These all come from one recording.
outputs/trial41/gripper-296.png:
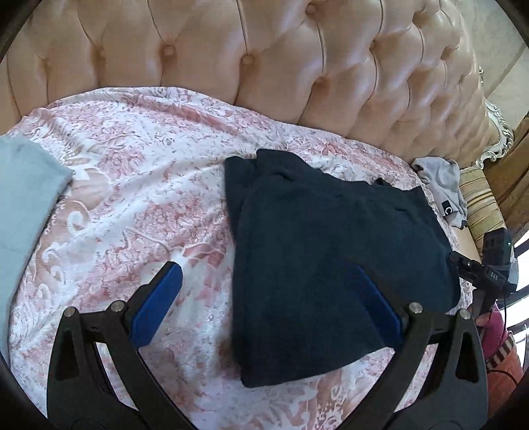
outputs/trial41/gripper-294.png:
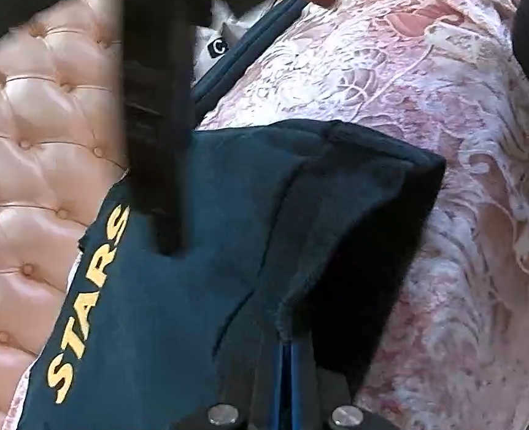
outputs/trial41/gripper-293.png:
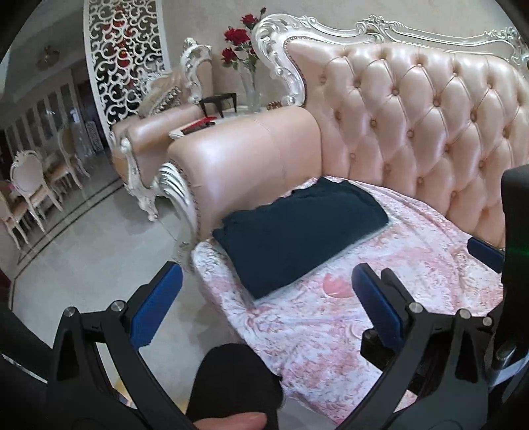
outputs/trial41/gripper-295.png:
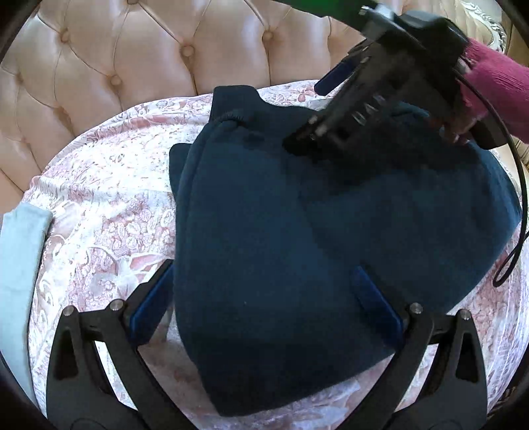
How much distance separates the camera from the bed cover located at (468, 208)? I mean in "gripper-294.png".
It's about 0.155 m away.
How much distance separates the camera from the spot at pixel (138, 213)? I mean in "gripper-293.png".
Somewhere near 1.370 m.
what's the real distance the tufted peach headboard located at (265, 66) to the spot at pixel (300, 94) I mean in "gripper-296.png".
Around 0.086 m.
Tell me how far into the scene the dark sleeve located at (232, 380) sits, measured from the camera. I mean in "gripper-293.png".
It's 0.218 m away.
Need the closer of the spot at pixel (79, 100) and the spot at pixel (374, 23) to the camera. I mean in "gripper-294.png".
the spot at pixel (374, 23)
